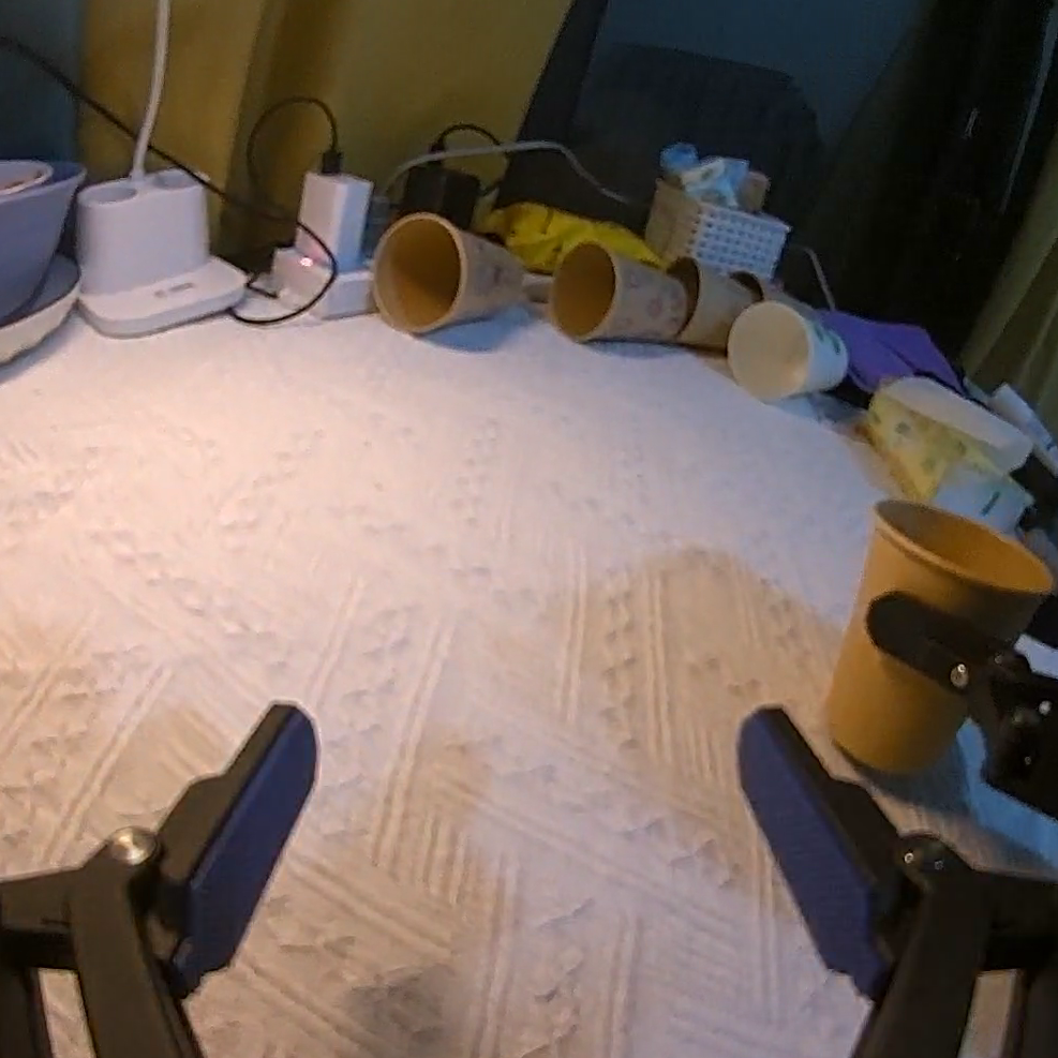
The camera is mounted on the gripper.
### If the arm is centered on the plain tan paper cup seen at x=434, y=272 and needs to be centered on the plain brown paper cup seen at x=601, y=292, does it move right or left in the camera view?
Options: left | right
right

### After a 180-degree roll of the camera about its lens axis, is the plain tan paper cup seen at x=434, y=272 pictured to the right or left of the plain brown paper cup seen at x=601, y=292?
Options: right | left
right

